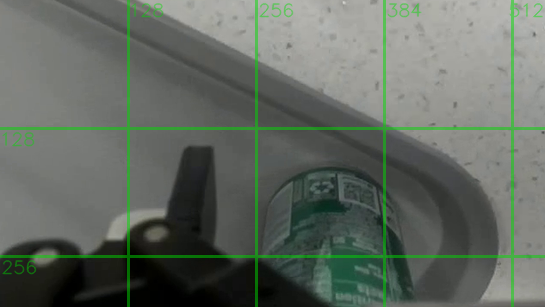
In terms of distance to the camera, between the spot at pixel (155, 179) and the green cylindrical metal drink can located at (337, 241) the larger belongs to the spot at pixel (155, 179).
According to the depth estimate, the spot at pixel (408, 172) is 27cm from the camera.
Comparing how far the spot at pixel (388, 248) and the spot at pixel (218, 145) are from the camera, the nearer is the spot at pixel (388, 248).
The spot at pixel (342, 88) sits 26cm from the camera.
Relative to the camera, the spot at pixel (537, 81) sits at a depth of 25cm.
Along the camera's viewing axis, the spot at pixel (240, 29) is 25cm out.
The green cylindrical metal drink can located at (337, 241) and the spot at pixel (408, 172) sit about 6cm from each other.
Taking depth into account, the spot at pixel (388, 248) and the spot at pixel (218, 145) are 9cm apart.
